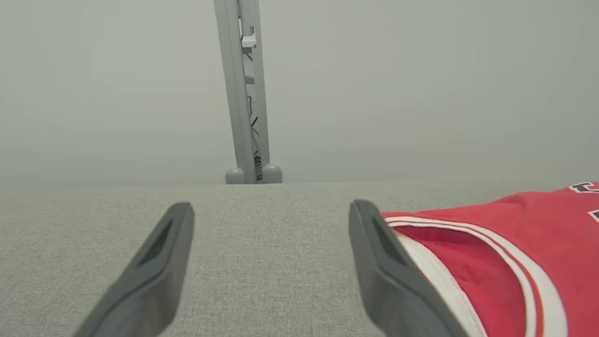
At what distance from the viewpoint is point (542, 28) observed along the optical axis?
2.161 feet

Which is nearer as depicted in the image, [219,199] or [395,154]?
[219,199]

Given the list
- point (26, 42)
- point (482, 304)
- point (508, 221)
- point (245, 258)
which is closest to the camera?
point (482, 304)

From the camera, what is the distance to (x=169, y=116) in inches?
28.33

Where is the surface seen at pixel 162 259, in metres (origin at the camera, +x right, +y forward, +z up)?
(-0.032, 0.086, -0.021)

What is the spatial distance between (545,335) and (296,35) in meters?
0.577

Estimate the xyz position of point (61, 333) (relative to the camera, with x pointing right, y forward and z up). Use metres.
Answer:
(-0.171, 0.259, -0.118)

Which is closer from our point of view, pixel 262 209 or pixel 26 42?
pixel 262 209

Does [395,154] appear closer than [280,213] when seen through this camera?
No

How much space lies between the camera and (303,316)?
0.900 feet

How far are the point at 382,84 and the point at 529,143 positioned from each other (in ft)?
0.993

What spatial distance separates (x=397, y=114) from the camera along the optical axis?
729mm

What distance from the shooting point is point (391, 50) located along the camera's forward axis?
0.678 m

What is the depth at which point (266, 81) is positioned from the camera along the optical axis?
0.705 metres

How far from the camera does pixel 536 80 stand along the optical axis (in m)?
0.697

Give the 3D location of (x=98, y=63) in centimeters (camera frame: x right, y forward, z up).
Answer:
(-36.6, 67.3, 19.1)

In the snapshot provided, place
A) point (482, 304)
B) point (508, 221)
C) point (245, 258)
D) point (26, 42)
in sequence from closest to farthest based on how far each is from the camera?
point (482, 304) → point (508, 221) → point (245, 258) → point (26, 42)

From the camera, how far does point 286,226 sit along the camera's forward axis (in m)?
0.373

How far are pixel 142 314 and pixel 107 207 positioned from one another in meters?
0.396

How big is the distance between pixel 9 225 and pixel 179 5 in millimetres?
432

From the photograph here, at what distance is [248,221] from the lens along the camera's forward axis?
1.261ft

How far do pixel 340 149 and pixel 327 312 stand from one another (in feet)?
1.668

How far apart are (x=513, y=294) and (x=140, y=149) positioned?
2.261 ft
